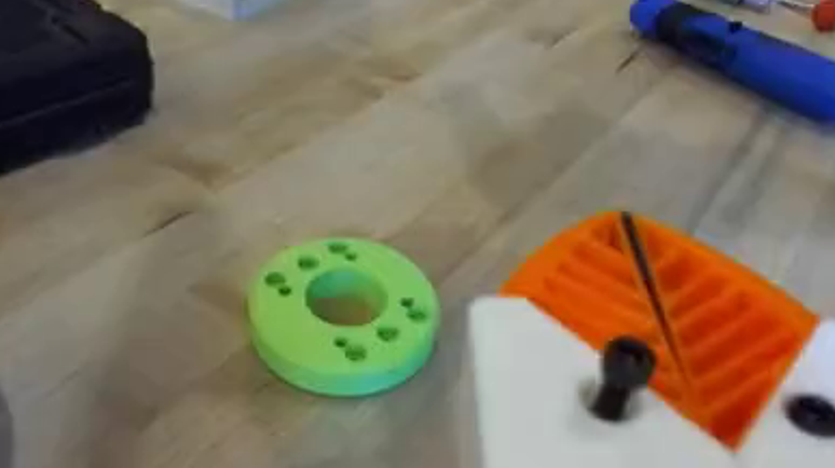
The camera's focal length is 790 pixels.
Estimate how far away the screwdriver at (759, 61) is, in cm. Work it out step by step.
Physical size ≈ 4.3 cm
Edge pixels: (747, 87), (772, 36)
Size in the image = √((772 - 747)² + (87 - 36)²) = 57 px
Depth = focal length · physical size / size in the image = 790 · 4.3 / 57 = 59.6 cm
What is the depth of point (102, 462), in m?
0.303
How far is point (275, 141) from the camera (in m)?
0.489
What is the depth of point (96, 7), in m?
0.462
